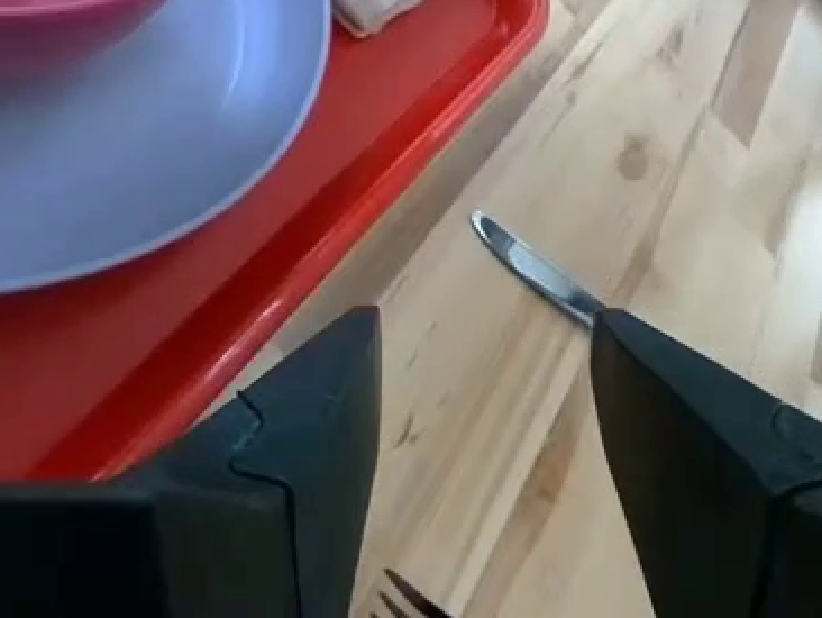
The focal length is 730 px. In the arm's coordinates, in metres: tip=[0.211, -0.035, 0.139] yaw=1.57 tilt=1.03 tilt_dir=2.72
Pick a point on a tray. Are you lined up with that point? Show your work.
Tray: pixel (14, 385)
Going straight down, the gripper lands at: (190, 499)
Offset right in the image ~ -0.054 m
Offset up in the image ~ 0.024 m
Image right, in the arm's axes = (cos(yaw), sin(yaw)) = (cos(1.57), sin(1.57)) = (0.001, 1.000)
Image up, in the arm's axes = (-sin(yaw), cos(yaw)) = (-1.000, 0.001)
Move = offset right * image right + offset up * image up = -0.054 * (0.001, 1.000) + 0.024 * (-1.000, 0.001) = (-0.024, -0.054) m
Target = tip + move = (0.211, -0.035) + (-0.024, -0.054) = (0.187, -0.089) m
Length of the move = sqrt((-0.024)**2 + (-0.054)**2) = 0.059 m
Lined up (within 0.02 m)? 0.059 >= 0.02, so no
